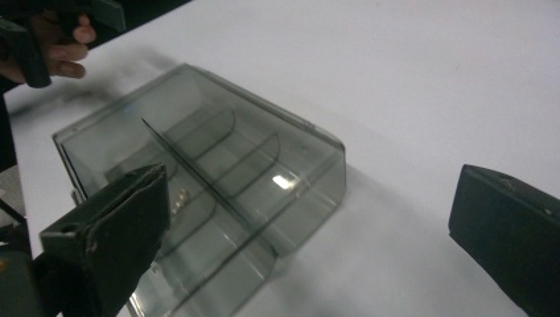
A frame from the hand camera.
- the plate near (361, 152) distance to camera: Can't see any plate.
